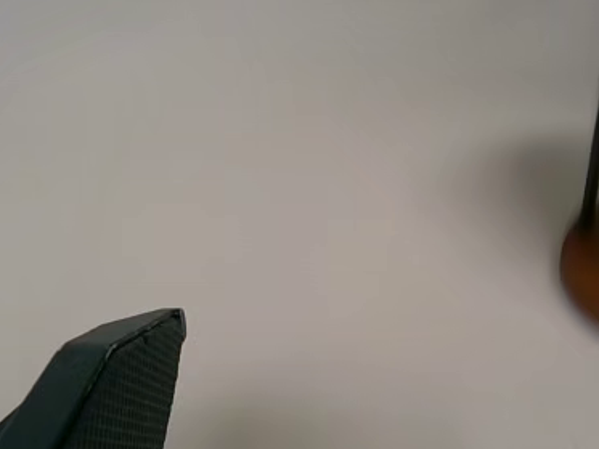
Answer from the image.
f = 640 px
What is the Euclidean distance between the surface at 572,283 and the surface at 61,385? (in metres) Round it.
It comes to 0.27 metres.
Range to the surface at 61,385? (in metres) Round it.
Roughly 0.07 metres.
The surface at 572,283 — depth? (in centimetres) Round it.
Maybe 29 centimetres.
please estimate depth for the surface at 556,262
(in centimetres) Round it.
31 centimetres from the camera.
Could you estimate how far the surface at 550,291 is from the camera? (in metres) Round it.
Depth: 0.30 metres.
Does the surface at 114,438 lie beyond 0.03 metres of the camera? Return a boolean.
True
